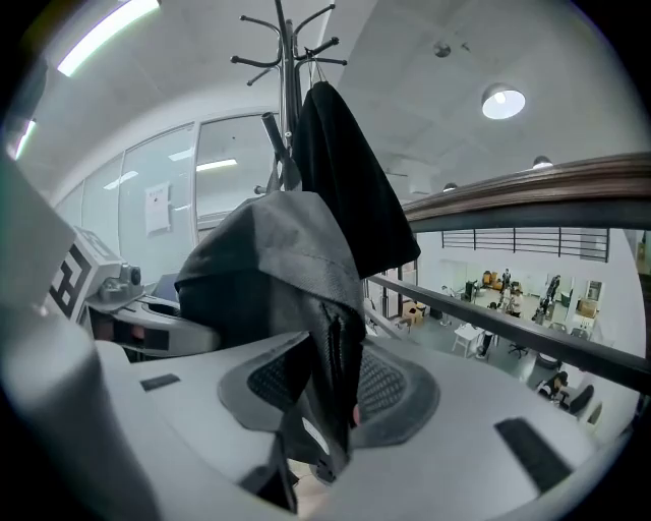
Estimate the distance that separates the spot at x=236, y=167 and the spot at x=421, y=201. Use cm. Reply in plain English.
Straight-line distance, the spot at x=236, y=167 to the spot at x=421, y=201: 430 centimetres.
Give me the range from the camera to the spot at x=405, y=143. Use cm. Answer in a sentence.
Along the camera's viewing axis, the spot at x=405, y=143 is 296 centimetres out.
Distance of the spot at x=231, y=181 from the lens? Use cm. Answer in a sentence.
The distance between the lens and the spot at x=231, y=181 is 319 centimetres.
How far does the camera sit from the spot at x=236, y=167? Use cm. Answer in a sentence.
The distance between the lens and the spot at x=236, y=167 is 311 centimetres.
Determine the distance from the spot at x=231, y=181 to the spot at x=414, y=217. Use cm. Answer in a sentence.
In the real scene, the spot at x=231, y=181 and the spot at x=414, y=217 are separated by 429 centimetres, point to point.
